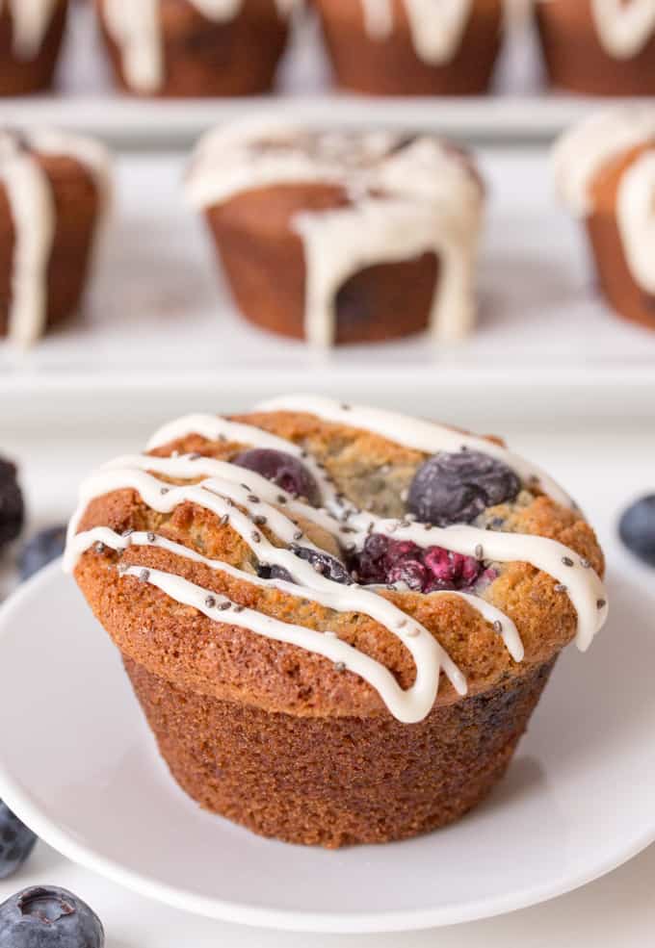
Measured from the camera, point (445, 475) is 11.9 inches away.
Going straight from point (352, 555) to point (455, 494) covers 0.7 inches.
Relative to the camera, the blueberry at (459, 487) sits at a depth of 11.9 inches.
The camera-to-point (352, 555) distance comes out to 11.6 inches.
